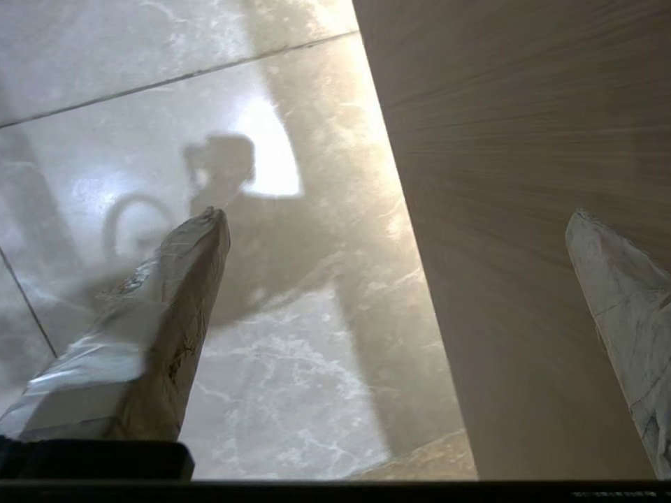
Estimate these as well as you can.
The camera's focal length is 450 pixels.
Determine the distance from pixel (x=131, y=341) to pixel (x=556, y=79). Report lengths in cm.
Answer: approx. 14.7 centimetres
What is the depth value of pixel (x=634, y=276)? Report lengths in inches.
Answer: approx. 3.3 inches
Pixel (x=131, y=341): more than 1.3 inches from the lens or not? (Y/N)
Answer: Y
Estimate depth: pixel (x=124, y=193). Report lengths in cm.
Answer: approx. 53.4 centimetres
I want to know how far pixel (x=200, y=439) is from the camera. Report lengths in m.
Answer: approx. 0.610 metres
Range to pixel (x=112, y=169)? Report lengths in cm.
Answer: approx. 52.7 centimetres
